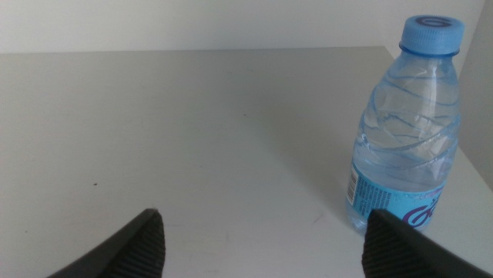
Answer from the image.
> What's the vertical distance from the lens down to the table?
23.1 cm.
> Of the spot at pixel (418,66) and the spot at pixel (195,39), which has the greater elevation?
The spot at pixel (418,66).
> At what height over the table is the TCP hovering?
13.6 cm.
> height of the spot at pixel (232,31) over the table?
2.8 cm.
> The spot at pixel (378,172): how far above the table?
7.2 cm.
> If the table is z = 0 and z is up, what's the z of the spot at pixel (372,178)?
6.6 cm.
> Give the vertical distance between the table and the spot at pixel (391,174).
7.5 cm.
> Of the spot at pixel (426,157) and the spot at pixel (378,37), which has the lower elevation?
The spot at pixel (378,37).
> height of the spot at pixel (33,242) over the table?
0.0 cm.
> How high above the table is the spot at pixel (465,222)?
0.0 cm.
